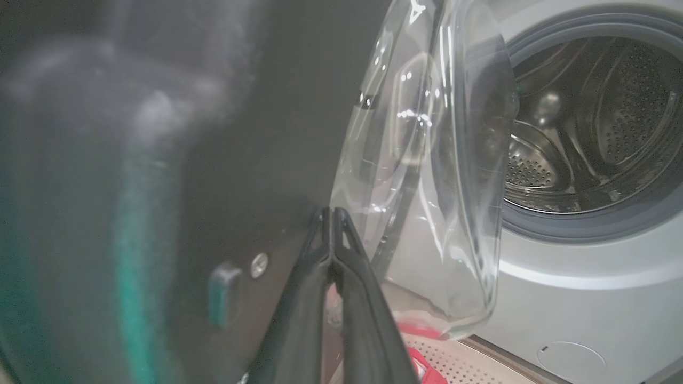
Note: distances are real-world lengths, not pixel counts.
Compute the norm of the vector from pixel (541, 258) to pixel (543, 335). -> 169 mm.
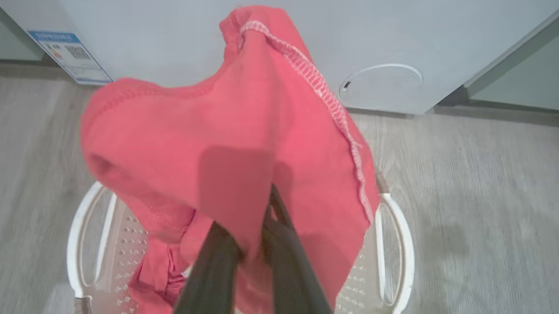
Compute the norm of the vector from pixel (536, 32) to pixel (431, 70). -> 114 mm.
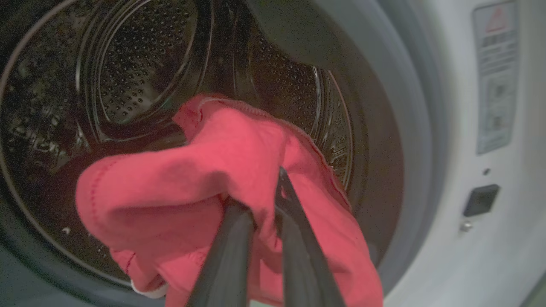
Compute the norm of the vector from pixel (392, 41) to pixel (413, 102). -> 28 mm.
